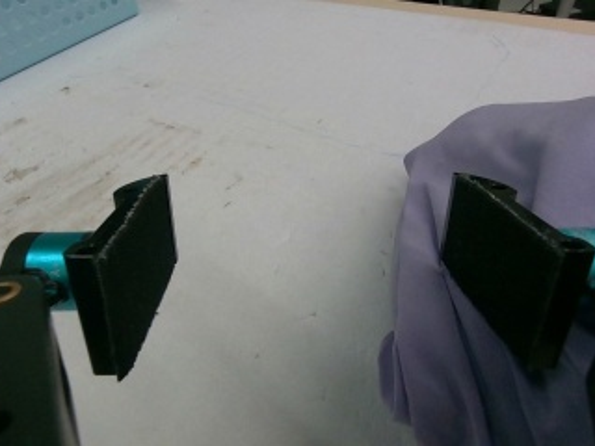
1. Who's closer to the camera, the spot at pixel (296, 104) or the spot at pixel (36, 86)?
spot at pixel (296, 104)
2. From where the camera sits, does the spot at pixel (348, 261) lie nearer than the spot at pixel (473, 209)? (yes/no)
no
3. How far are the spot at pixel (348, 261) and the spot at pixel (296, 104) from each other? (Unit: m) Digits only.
0.137
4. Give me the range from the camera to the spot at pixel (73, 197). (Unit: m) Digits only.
0.229
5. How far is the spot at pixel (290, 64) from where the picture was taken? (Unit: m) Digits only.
0.321
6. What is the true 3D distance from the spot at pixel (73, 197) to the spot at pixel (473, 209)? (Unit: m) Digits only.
0.217
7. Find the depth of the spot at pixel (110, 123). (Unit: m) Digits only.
0.284
